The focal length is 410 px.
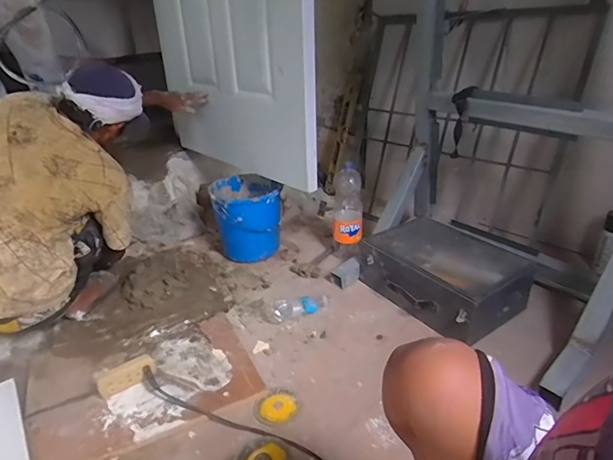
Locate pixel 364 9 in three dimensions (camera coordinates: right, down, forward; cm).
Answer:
(23.3, -88.4, 163.8)

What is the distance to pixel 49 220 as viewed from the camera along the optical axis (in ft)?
3.302

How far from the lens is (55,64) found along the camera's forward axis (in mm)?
1617

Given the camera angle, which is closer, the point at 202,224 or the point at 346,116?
the point at 202,224

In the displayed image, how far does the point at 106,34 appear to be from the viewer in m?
2.268

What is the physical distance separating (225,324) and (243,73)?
2.522 feet

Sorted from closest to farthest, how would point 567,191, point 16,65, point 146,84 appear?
point 567,191 → point 16,65 → point 146,84

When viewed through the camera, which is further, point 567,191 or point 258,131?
point 567,191

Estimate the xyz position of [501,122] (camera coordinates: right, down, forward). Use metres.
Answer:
(0.579, -0.319, 1.200)

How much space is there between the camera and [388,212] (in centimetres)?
139.0

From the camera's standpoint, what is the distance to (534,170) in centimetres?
142.5

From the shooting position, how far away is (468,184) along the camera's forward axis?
5.249 feet

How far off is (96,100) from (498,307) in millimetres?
1215

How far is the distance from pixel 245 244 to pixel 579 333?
3.304 ft

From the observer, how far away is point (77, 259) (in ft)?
3.556

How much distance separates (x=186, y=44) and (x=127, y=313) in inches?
37.88

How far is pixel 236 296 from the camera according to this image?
4.167 feet

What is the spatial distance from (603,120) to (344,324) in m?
0.868

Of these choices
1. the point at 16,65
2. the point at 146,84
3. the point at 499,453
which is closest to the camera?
the point at 499,453

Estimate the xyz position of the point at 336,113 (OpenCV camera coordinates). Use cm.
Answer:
(14.8, -57.5, 201.6)

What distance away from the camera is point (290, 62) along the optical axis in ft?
3.675

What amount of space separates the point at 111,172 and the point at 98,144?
95mm

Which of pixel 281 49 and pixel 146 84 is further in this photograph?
pixel 146 84
